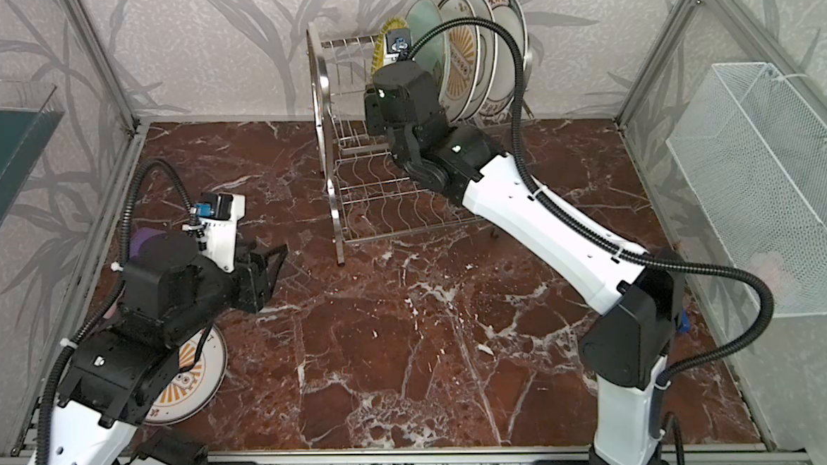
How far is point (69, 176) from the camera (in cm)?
103.7
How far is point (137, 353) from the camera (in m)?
0.49
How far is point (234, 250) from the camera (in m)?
0.61
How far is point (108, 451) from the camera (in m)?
0.46
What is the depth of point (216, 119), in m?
1.25
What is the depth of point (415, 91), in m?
0.57
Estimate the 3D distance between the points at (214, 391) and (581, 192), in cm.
81.8
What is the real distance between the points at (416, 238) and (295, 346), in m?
0.32
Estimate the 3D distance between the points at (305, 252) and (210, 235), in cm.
42.4
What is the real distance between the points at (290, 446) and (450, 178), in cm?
51.4
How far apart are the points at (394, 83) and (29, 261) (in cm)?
74.7
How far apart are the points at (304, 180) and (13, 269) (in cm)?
54.6
